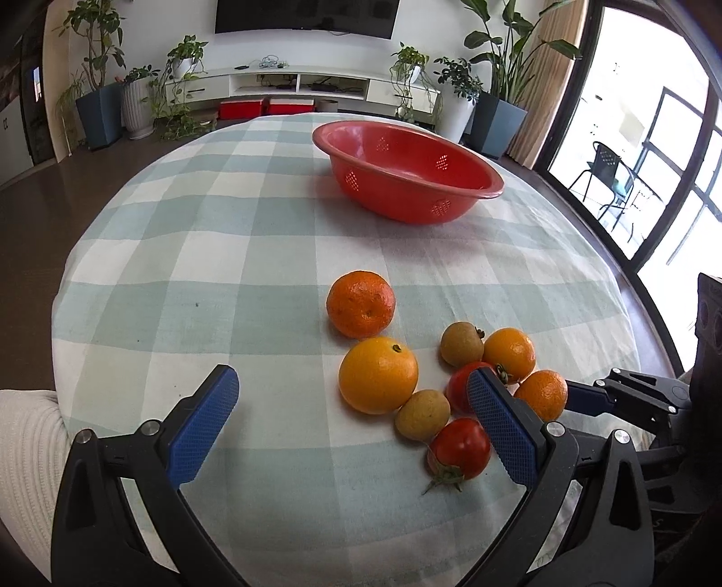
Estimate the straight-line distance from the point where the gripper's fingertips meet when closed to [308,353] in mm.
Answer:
36

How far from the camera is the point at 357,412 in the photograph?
138 mm

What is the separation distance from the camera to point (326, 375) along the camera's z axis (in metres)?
0.150

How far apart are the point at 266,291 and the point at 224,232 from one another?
0.073 metres

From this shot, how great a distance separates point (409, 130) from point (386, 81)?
69.61 inches

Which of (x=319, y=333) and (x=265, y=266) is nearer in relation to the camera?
(x=319, y=333)

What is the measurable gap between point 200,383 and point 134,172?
1729 mm

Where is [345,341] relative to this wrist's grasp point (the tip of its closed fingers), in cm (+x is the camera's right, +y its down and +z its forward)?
(-0.4, -0.4, 3.6)

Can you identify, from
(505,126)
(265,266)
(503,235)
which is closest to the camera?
(265,266)

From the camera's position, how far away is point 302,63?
160.9 cm

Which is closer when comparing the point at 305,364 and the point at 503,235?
the point at 305,364

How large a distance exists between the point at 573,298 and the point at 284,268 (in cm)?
29.5

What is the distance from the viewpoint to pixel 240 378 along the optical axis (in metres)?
0.138

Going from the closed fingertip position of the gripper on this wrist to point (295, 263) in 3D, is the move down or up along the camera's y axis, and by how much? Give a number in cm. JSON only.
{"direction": "up", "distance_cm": 5.4}

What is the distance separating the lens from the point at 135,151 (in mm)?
1321

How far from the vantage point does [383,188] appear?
0.207 meters

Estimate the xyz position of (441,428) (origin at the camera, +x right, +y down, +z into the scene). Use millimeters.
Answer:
(44, 69, 122)

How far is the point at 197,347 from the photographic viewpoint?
144mm

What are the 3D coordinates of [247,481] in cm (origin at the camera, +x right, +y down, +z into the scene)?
(-5.0, 9.1, 10.3)

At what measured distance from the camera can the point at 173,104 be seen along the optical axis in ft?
4.491

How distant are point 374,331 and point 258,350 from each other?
2.67 inches

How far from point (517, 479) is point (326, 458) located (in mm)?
90

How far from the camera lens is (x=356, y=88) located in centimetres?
176.5

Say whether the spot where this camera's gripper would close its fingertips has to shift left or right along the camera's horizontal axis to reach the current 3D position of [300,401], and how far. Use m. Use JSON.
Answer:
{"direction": "left", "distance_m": 0.027}

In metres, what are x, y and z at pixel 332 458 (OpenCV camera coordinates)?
(-0.010, 0.083, 0.119)

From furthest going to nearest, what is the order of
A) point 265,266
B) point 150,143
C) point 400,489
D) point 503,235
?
point 150,143
point 503,235
point 265,266
point 400,489

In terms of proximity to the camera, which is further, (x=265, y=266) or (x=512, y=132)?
(x=512, y=132)
